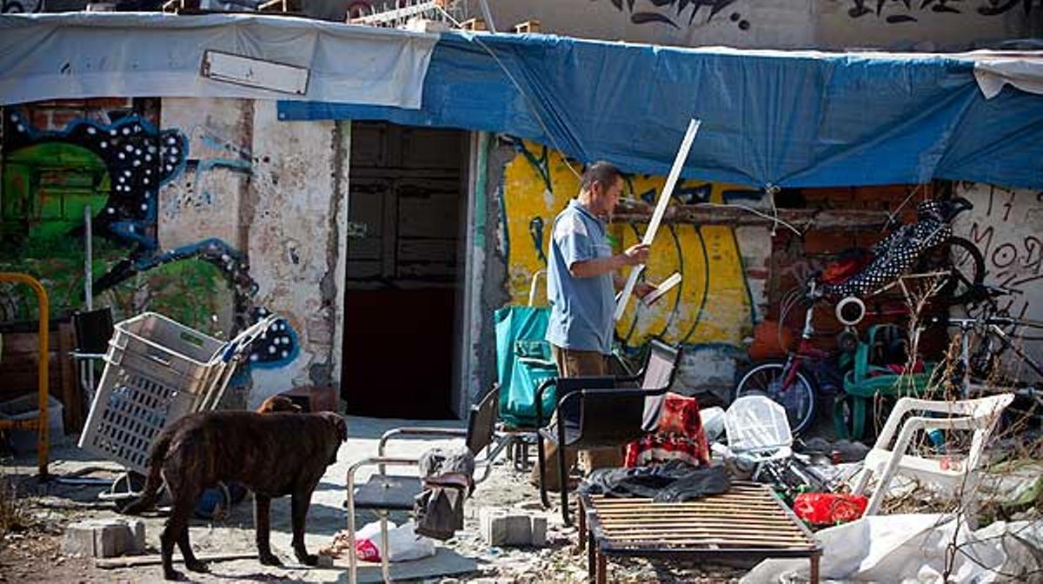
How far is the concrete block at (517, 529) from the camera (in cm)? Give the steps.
Endpoints: (480, 526), (547, 530)
Physical span ≈ 37.1 cm
Span in the image = sqrt((547 - 480)^2 + (530 - 526)^2) = 67 px
Focal length ≈ 1520 px
Distance = focal length * physical span / span in the image = 1520 * 37.1 / 67 = 841.7 cm
